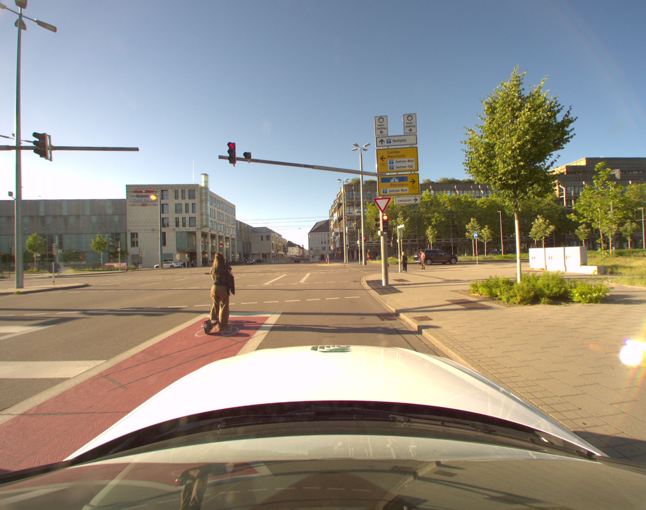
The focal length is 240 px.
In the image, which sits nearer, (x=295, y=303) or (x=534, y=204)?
(x=295, y=303)

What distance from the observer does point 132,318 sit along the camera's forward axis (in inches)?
239

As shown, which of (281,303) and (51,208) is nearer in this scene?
(281,303)

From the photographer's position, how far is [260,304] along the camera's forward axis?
7444 millimetres

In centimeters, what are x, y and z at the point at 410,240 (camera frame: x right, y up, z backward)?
(2323, 358, -6730)

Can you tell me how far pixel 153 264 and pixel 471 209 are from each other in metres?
78.0

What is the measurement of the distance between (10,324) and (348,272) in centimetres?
1697

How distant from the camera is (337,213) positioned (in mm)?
67252

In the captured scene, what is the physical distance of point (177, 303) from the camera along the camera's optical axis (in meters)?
7.81

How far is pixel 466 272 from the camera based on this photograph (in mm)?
15793

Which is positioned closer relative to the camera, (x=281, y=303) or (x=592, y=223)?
(x=281, y=303)

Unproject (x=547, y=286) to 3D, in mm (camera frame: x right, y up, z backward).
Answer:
(5864, -861, -6431)

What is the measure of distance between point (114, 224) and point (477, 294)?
7852 centimetres

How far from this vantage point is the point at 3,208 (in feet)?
190

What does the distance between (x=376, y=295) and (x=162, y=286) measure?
1129 cm

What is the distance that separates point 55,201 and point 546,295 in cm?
9046

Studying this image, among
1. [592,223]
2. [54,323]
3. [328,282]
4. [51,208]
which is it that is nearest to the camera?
[54,323]

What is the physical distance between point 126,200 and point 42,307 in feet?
225

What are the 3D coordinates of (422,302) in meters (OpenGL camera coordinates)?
(2.82, -1.42, -7.14)

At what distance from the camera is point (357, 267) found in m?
25.7

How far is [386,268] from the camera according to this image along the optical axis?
23.6 m

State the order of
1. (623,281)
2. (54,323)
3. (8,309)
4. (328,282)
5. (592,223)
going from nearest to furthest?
(54,323) → (8,309) → (623,281) → (328,282) → (592,223)

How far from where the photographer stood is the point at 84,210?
59604 millimetres
